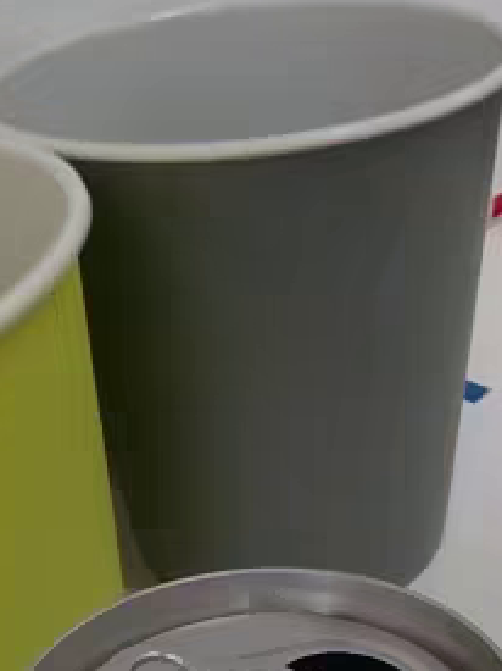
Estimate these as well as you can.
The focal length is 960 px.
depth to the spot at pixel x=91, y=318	353 mm
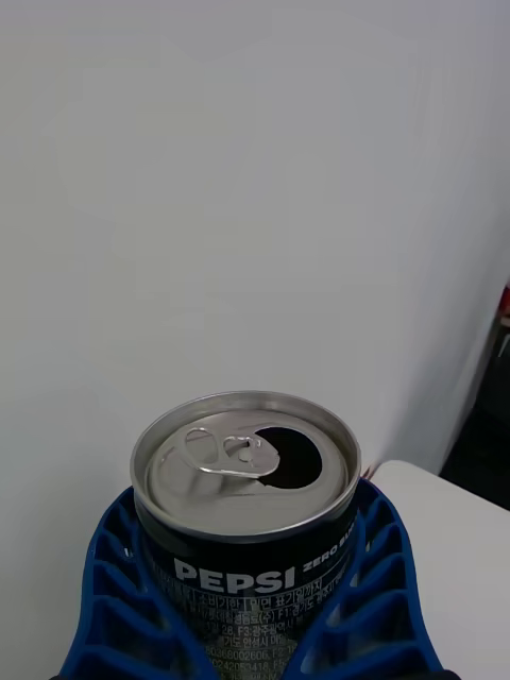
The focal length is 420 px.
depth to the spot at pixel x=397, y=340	528 mm
